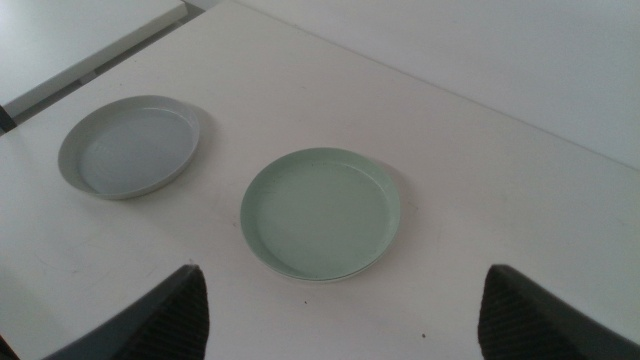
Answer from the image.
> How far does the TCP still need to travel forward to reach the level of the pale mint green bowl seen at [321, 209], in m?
0.399 m
